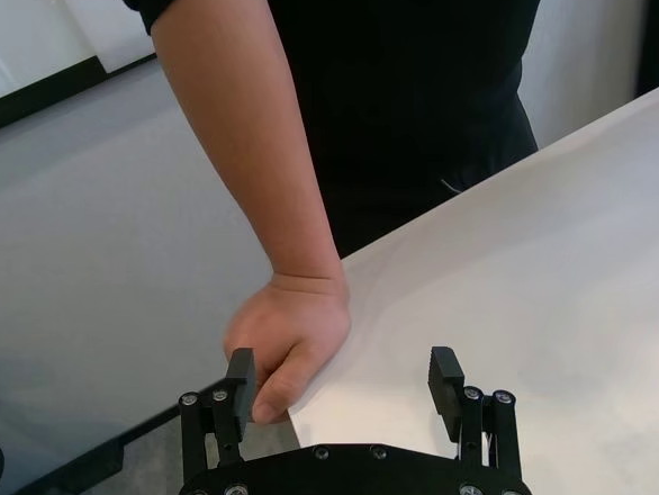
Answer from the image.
Operator: Between the point at (x=332, y=135) and the point at (x=126, y=205), which is at greater depth? Answer in a sentence.
Robot: The point at (x=126, y=205) is the more distant one.
Operator: Give an estimate of the distance between the point at (x=474, y=300) and the point at (x=332, y=135). Tell me briefly.
Robot: approx 24 centimetres
Operator: Checking: how far is the point at (x=474, y=300) from my camera right now? Tell me briefly.
Robot: Looks like 31 centimetres.
Operator: How far is the point at (x=530, y=221) from where the picture was taken? Tell me briefly.
Robot: 35 centimetres from the camera.
Operator: How far does the camera sit from the point at (x=553, y=95)? Answer in a sentence.
Robot: It's about 149 centimetres away.
Operator: Checking: how far is the point at (x=56, y=253) from my camera right now? Tell me briefly.
Robot: About 114 centimetres from the camera.
Operator: So how far away from us is the point at (x=190, y=368) in this picture? Tell me briefly.
Robot: Somewhere near 144 centimetres.
Operator: Say how far the point at (x=190, y=368) is from the point at (x=553, y=95). Tell me briefly.
Robot: Best guess: 151 centimetres.
